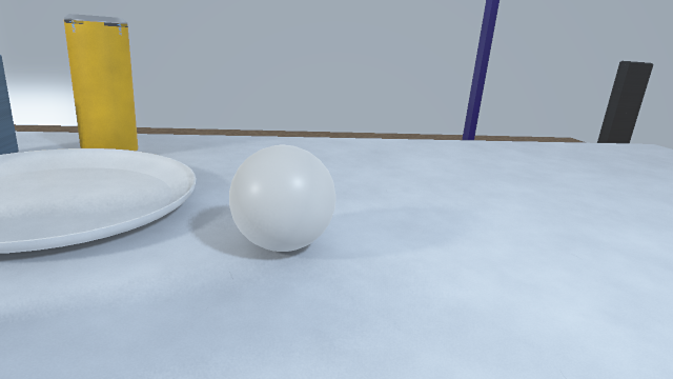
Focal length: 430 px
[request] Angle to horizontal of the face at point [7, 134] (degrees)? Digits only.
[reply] 90
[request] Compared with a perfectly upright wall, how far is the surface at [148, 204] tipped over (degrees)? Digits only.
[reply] 90
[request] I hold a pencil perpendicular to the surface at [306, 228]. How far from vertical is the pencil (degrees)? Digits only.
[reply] 76
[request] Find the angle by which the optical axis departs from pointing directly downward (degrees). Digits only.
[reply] 71
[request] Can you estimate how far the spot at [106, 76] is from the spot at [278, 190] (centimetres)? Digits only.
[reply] 27
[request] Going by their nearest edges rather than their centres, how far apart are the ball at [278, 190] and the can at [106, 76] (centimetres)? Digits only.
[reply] 21
